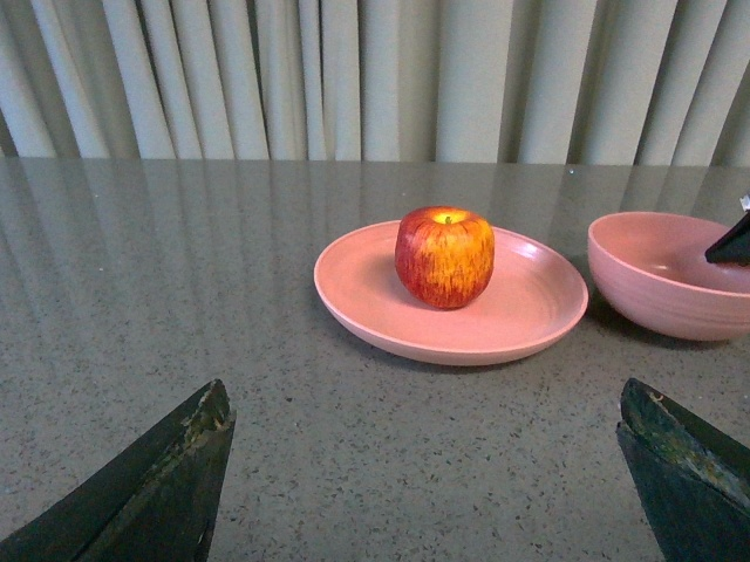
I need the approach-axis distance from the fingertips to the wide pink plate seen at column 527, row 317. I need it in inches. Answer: 7.8 in
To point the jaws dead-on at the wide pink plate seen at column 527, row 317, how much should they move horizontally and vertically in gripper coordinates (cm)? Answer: right 10.0 cm, then down 11.4 cm
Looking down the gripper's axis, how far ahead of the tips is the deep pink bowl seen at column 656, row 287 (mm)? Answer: 165 mm
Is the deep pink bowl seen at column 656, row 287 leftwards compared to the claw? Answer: nope
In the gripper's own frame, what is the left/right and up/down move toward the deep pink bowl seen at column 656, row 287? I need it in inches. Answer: right 6.4 in, then down 2.8 in
